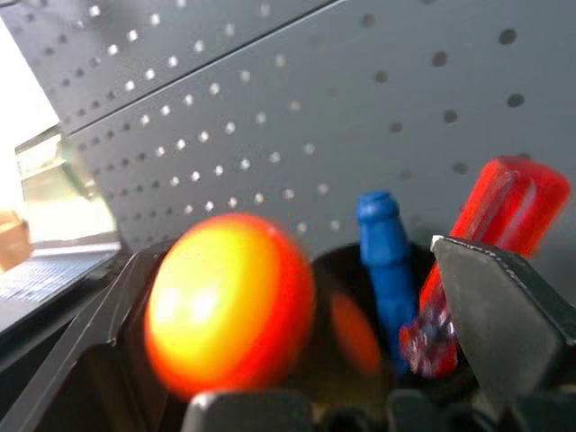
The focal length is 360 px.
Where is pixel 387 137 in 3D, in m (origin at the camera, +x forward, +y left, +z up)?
(0.190, -0.054, 0.044)

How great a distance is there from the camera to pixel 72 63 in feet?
0.954

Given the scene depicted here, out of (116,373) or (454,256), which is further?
(454,256)

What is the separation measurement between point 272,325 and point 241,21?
195 millimetres

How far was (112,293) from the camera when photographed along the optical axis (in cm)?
6.9

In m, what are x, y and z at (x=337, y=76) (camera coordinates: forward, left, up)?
(0.189, -0.027, 0.076)

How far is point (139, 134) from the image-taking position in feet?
0.948

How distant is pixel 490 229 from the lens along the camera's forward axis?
12.0 cm

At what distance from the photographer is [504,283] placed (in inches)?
2.91

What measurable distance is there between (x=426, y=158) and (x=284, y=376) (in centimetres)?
15.3

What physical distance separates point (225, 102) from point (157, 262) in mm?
182

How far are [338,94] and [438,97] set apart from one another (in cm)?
5.2

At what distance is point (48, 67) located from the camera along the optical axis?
12.11 inches

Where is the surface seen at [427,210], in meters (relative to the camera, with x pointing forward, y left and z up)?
(0.198, -0.079, 0.004)

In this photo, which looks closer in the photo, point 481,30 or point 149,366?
point 149,366

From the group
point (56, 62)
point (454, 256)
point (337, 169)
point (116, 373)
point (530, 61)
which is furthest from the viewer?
point (56, 62)

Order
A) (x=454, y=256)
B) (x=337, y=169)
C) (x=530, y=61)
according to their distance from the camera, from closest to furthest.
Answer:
1. (x=454, y=256)
2. (x=530, y=61)
3. (x=337, y=169)

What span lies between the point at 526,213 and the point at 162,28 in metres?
0.234

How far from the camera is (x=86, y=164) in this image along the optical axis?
34.3cm

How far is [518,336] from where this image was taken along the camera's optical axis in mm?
70

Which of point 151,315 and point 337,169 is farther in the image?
point 337,169

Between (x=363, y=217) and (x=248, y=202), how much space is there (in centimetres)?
12.9

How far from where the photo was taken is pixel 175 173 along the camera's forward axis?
0.294m
